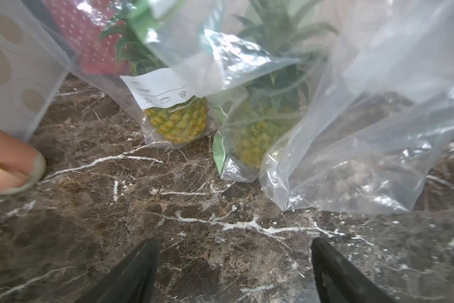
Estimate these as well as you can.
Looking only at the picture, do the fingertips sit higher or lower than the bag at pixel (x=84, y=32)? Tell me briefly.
The fingertips are lower in the picture.
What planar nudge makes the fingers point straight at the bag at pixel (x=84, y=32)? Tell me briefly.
You'd go 15.0 cm to the left and 11.1 cm up.
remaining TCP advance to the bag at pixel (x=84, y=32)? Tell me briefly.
Roughly 14.1 cm.
